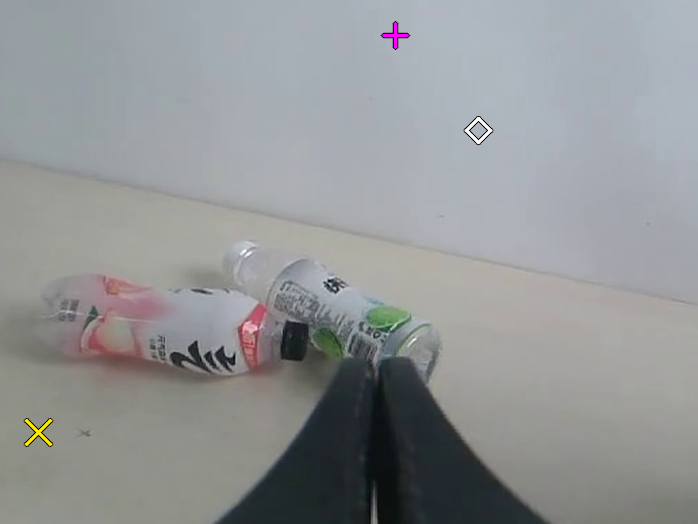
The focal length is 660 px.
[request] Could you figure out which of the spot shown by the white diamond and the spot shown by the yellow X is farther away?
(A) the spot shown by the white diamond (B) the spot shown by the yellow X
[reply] (A) the spot shown by the white diamond
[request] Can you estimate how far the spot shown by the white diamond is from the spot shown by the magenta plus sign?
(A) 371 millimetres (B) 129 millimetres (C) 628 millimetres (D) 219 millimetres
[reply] (B) 129 millimetres
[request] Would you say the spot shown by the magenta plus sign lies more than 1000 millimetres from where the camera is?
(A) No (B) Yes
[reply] (A) No
